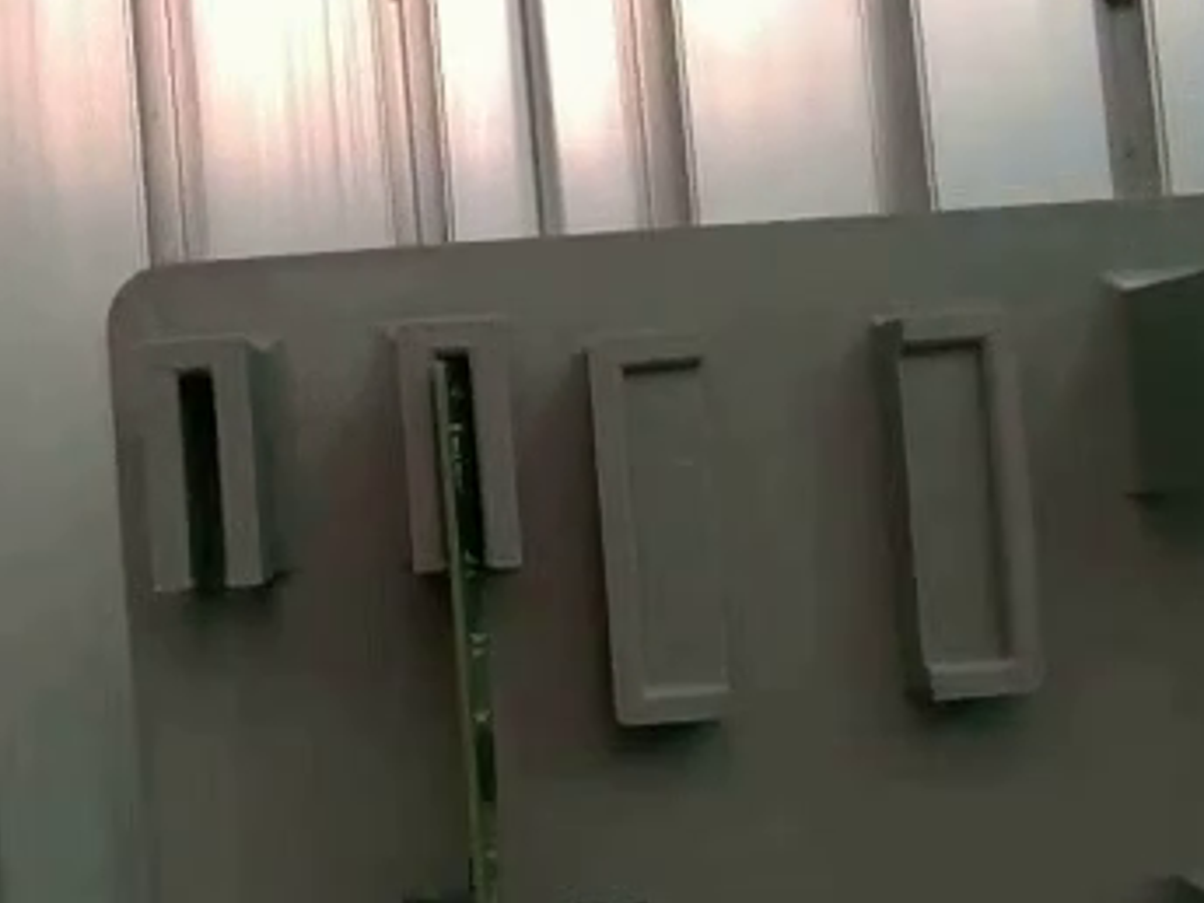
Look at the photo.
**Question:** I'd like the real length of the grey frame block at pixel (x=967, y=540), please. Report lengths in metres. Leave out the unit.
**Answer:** 0.058

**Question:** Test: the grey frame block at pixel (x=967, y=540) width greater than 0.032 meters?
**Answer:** No.

